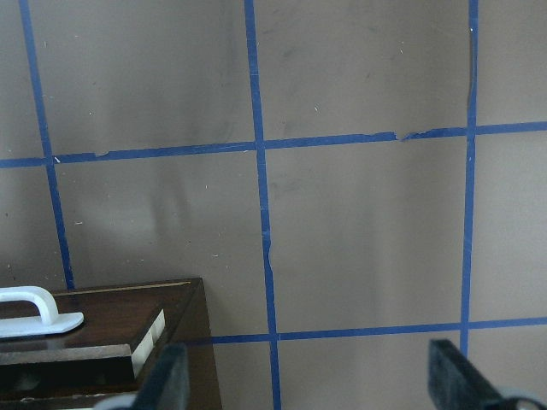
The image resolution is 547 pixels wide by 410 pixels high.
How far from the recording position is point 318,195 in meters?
0.46

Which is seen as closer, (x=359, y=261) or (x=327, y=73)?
(x=327, y=73)

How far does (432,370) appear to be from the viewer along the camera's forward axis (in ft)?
0.46

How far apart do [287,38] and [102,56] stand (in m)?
0.20

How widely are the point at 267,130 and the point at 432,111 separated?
187mm

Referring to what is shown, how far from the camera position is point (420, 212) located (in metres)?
0.47

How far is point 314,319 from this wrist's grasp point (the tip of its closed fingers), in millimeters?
348

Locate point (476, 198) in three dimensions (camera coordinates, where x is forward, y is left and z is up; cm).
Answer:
(46.3, -23.6, 0.9)

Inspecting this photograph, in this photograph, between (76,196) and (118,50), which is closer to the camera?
(118,50)

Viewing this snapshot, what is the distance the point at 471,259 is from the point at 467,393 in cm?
40.6

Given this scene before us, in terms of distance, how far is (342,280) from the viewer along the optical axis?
485 mm

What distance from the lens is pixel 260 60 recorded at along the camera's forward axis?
17.11 inches

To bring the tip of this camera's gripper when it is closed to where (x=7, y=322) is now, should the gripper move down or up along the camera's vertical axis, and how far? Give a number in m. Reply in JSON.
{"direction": "down", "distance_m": 0.047}

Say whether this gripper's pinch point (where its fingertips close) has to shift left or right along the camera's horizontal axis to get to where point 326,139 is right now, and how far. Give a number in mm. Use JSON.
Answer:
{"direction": "right", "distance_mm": 46}

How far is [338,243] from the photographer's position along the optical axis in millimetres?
476

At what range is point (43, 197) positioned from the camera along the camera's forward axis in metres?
0.47

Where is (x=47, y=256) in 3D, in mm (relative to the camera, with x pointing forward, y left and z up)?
(483, 277, -61)

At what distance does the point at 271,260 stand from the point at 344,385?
195 millimetres

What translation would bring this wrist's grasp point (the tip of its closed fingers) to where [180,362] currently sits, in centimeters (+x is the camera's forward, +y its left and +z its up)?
(-2.6, 4.4, 0.5)

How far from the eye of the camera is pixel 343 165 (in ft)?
1.50

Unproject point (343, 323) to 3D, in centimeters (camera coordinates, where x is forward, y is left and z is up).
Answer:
(49.7, -8.6, -14.6)

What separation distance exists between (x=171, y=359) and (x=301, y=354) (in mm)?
405

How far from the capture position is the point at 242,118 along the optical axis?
44.7cm

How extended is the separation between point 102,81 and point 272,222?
0.815 ft
